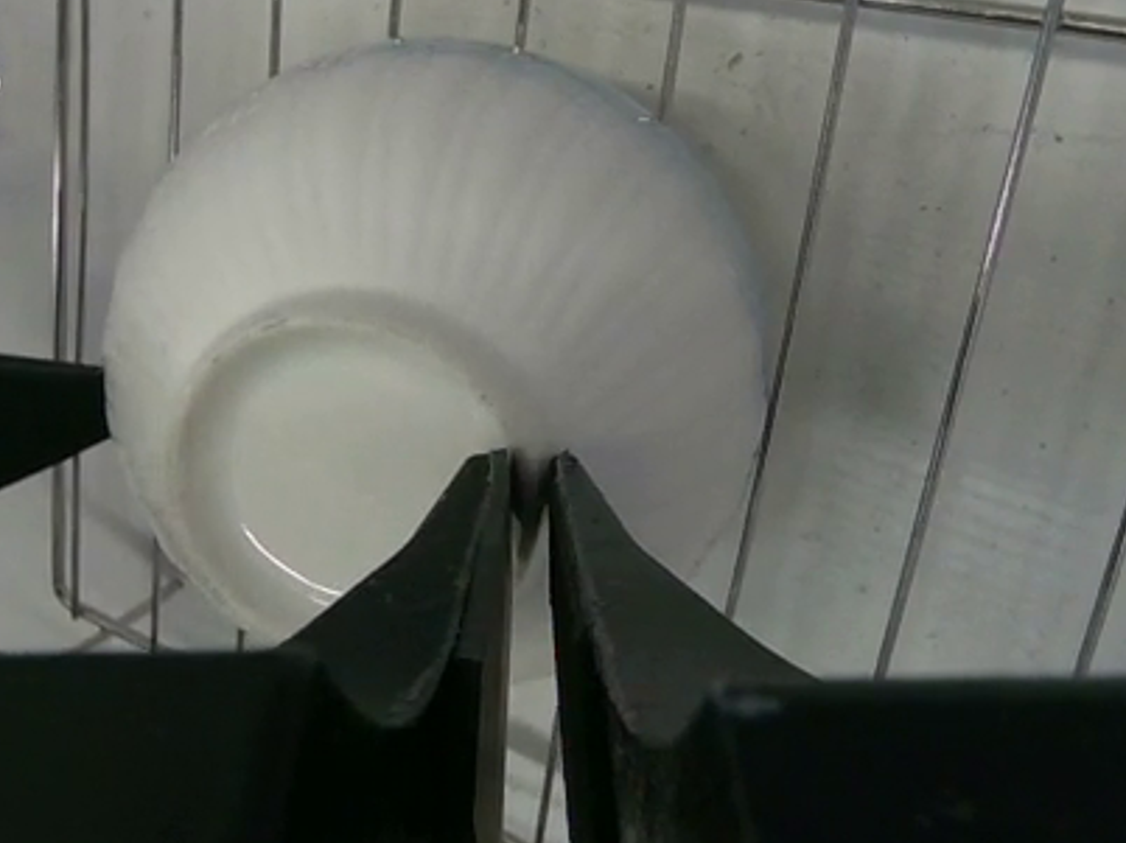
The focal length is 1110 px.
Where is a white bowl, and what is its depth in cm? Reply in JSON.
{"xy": [438, 253], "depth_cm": 14.9}
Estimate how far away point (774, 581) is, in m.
0.230
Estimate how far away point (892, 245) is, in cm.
20.6
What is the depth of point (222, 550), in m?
0.167
